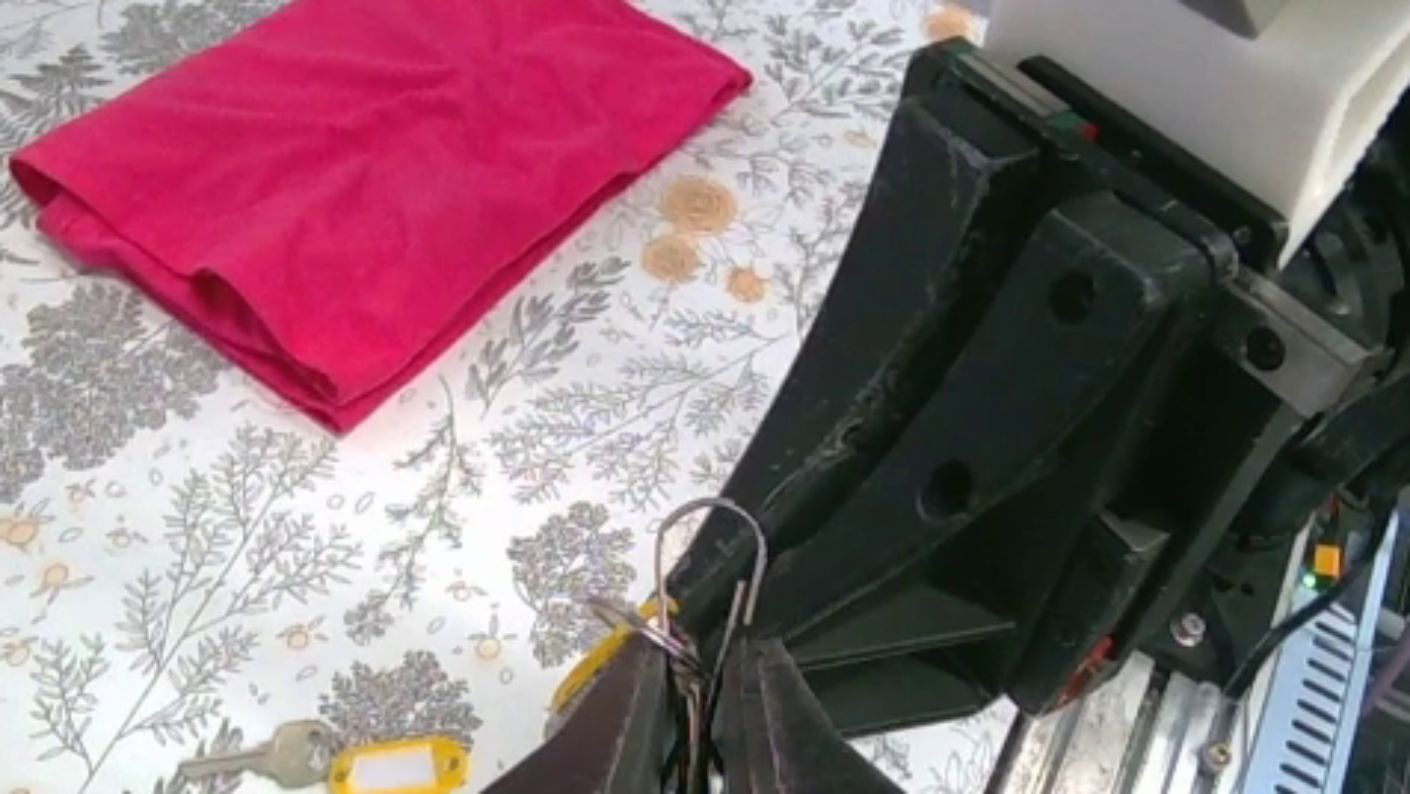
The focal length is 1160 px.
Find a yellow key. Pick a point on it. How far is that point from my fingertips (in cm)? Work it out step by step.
Where the fingertips would meet: pixel (688, 664), depth ≈ 14.9 cm
Yellow key: pixel (410, 768), depth ≈ 42.1 cm
Forward = object depth − fingertip depth = 42.1 − 14.9 = 27.2 cm
Right of the fingertips ≈ -10.9 cm
Down from the fingertips ≈ 7.2 cm
Total distance = √(forward² + right² + down²) = √(27.2² + (-10.9)² + 7.2²) = 30.2 cm
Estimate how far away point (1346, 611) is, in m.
0.524
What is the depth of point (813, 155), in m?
0.616
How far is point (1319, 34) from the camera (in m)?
0.136
